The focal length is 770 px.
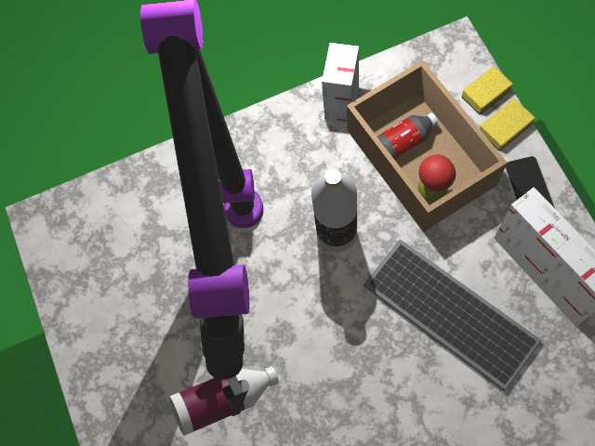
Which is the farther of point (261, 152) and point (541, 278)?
point (261, 152)

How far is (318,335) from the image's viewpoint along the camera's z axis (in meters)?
1.626

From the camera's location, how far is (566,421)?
5.025ft

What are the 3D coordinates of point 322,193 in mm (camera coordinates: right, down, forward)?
(46, -55, 1450)

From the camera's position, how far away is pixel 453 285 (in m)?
1.625

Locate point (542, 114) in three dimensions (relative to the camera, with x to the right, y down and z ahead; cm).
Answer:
(85.5, -37.8, 269.6)

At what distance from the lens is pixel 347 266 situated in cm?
167.4

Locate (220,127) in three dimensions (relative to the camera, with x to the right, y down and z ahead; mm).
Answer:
(-130, -161, 1305)

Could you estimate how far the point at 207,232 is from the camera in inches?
39.37

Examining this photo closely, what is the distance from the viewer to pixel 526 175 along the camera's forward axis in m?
1.709

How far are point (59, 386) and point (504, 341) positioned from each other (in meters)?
1.521

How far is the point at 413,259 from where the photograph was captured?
1651 mm

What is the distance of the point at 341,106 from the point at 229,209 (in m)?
0.340

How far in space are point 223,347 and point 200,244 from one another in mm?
161

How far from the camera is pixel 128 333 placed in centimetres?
165.7

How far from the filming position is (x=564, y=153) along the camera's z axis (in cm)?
263.9

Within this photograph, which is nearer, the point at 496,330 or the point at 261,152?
the point at 496,330

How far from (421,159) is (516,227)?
0.304m

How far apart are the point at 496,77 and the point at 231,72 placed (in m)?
1.299

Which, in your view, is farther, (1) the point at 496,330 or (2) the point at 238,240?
(2) the point at 238,240

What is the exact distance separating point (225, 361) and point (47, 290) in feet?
2.481
